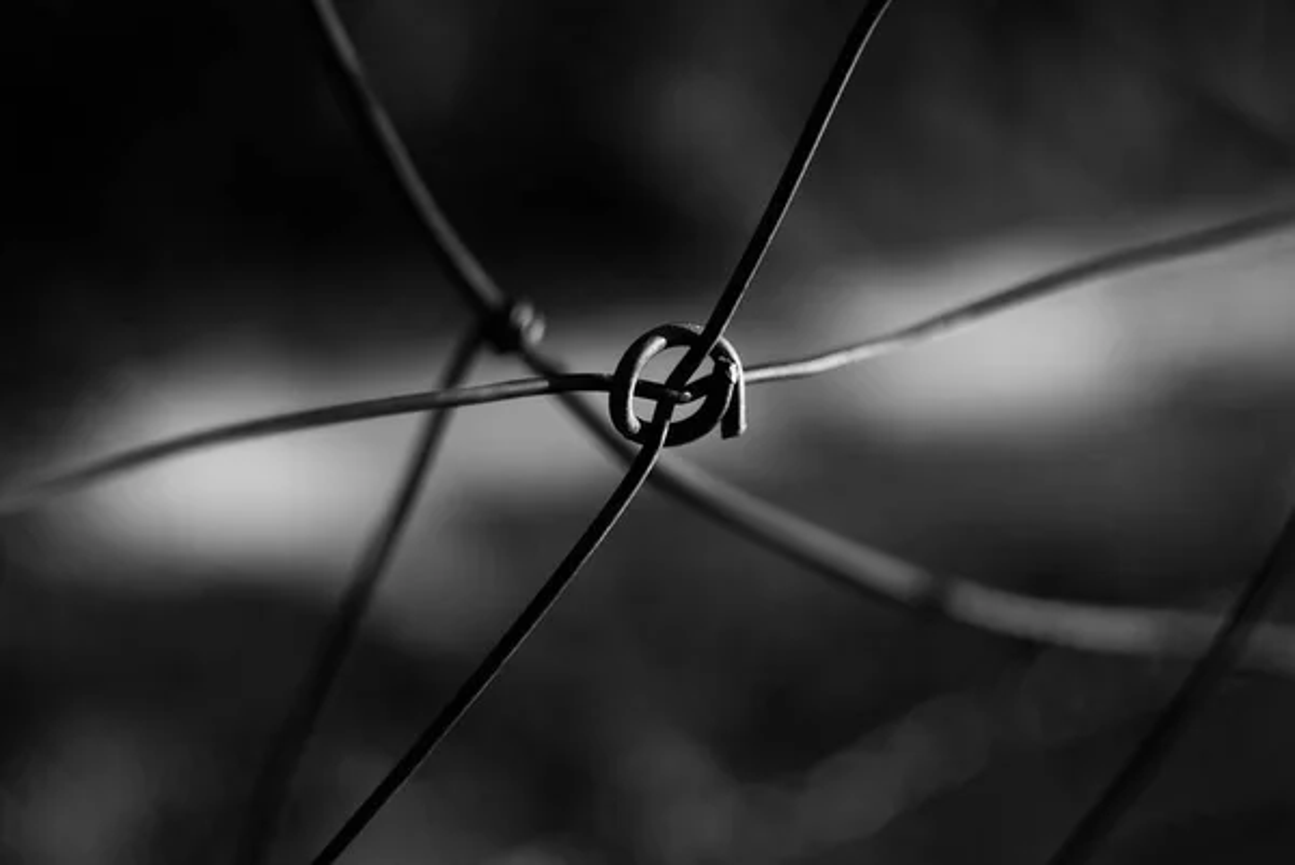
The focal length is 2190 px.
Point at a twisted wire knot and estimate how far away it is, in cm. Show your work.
Location: (711, 389)
Endpoints: (611, 378), (745, 397)
Apparent size = √((745 - 611)² + (397 - 378)²) = 135 px
True size ≈ 1.4 cm
Depth = focal length × true size / apparent size = 2190 × 1.4 / 135 = 22.7 cm
